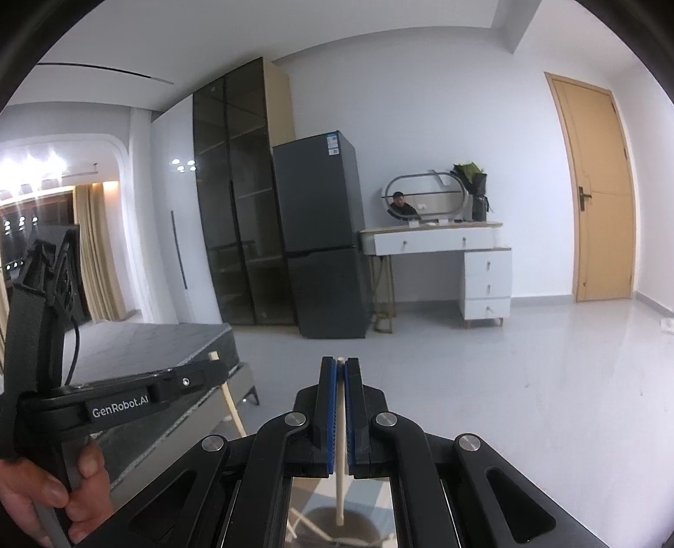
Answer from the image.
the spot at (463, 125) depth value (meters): 1.720
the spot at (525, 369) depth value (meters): 1.105
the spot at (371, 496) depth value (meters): 0.369
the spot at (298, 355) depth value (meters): 1.693
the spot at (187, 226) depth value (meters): 2.129
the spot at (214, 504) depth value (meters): 0.043
